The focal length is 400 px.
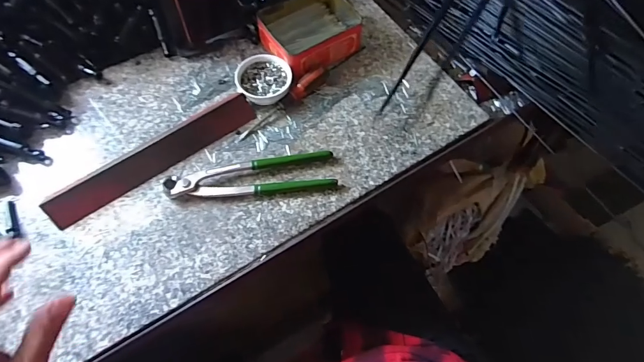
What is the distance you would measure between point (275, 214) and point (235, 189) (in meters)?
0.058

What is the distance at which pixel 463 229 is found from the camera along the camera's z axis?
0.994 meters

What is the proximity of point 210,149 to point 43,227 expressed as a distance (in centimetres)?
20.8

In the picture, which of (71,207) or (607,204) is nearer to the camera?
(71,207)

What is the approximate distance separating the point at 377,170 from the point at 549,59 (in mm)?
288

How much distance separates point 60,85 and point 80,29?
0.264ft

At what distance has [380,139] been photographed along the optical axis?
0.511 metres

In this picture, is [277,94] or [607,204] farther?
[607,204]

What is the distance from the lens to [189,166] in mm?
492

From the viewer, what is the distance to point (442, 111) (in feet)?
1.758

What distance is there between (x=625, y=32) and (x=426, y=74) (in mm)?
244

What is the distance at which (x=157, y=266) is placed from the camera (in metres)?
0.435

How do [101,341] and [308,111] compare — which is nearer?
[101,341]

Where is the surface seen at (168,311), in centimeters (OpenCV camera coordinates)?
(-16.1, 13.7, 41.3)

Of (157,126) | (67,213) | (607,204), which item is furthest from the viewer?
(607,204)

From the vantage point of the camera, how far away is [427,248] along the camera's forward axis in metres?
0.992

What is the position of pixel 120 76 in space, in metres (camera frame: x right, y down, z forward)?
(-0.285, -0.148, 0.560)

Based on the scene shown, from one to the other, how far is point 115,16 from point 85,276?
1.154 feet

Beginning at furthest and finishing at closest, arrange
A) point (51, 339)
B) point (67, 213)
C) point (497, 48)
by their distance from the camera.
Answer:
point (497, 48) > point (67, 213) > point (51, 339)

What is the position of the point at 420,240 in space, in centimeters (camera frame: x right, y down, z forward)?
(25.0, 15.1, 100.1)

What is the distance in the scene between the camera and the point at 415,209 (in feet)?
3.350

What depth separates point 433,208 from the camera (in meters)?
0.981

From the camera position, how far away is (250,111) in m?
0.530
